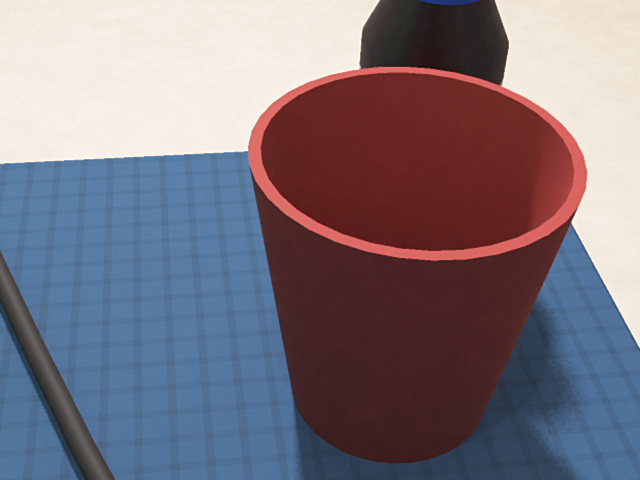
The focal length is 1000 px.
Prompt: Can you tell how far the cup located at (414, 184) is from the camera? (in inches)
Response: Approximately 11.1 in

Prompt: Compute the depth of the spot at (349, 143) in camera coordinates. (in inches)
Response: Approximately 10.7 in

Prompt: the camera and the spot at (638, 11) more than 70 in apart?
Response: Yes

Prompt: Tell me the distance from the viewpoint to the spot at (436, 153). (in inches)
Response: Approximately 10.8 in

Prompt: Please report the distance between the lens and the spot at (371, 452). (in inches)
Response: Approximately 10.4 in

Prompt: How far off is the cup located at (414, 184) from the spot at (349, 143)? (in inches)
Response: Approximately 0.9 in

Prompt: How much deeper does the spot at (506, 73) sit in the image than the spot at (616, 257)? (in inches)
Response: Approximately 18.2 in

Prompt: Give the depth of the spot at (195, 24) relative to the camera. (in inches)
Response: Approximately 88.0 in

